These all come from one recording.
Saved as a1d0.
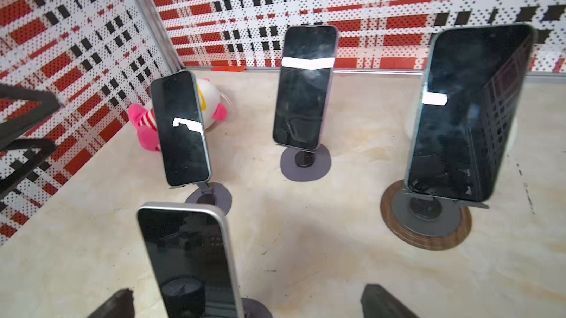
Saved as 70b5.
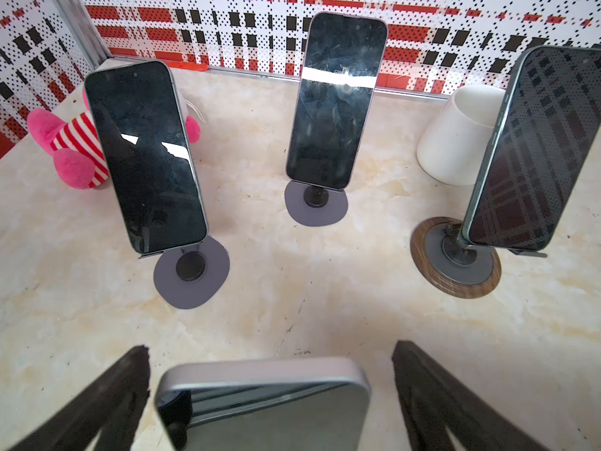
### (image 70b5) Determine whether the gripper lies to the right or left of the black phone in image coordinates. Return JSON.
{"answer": "left"}

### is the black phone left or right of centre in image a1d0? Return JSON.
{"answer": "left"}

